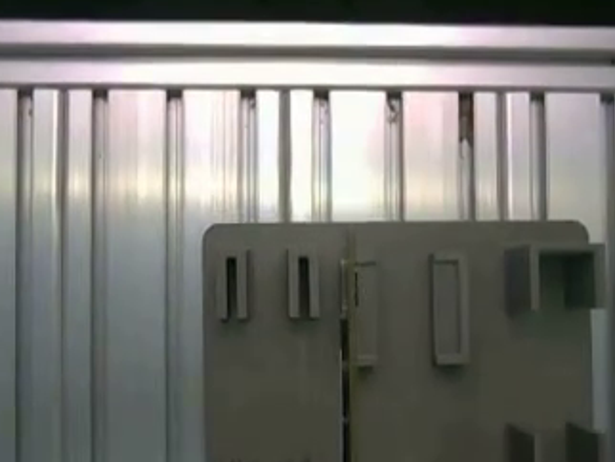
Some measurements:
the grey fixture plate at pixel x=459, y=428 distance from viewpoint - 39.5 centimeters
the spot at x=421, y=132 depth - 41.6 centimeters
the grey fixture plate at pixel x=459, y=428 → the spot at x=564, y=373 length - 6.4 centimeters
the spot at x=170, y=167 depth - 41.1 centimeters
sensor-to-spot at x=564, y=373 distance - 40.1 centimeters
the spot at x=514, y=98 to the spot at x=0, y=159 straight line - 28.0 centimeters
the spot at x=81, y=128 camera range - 40.8 centimeters
